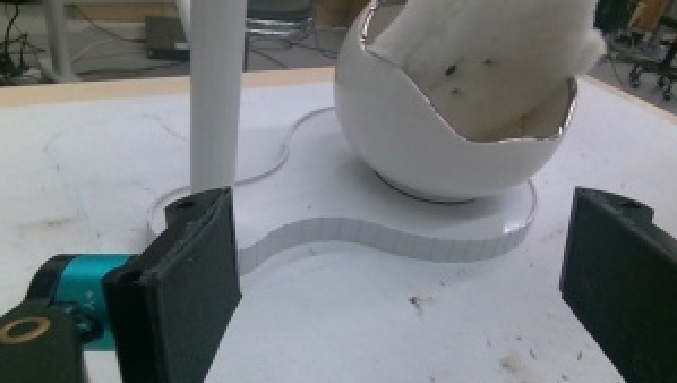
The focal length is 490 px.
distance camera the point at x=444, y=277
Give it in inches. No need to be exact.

10

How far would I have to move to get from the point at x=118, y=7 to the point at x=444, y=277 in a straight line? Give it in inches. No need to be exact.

97

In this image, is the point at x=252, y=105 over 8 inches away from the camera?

Yes.

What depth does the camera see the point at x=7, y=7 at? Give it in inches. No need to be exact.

91

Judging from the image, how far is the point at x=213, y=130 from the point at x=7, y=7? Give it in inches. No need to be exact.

106

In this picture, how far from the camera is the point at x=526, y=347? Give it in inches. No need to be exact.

9

